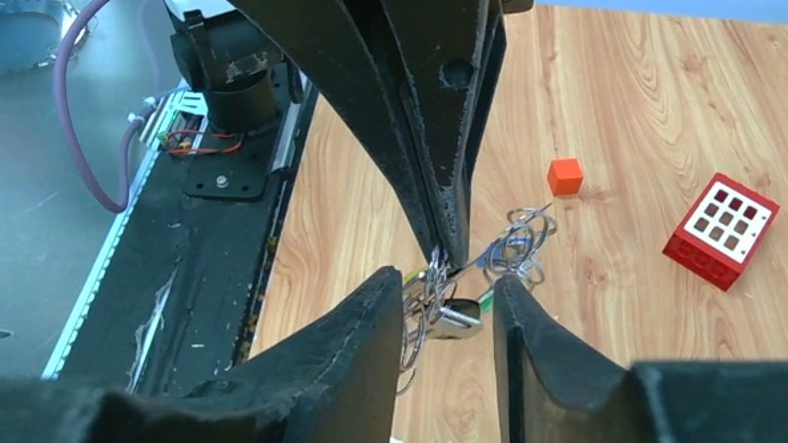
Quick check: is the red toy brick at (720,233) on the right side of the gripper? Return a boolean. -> True
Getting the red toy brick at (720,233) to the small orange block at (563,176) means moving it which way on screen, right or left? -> Left.
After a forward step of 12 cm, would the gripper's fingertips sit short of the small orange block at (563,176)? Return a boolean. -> True
